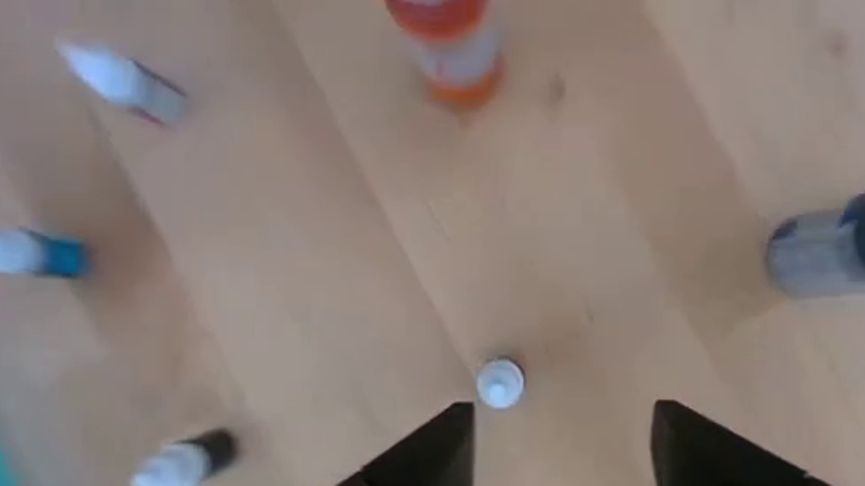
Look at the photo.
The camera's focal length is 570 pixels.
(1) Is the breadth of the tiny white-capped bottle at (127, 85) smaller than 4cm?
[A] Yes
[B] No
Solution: [A] Yes
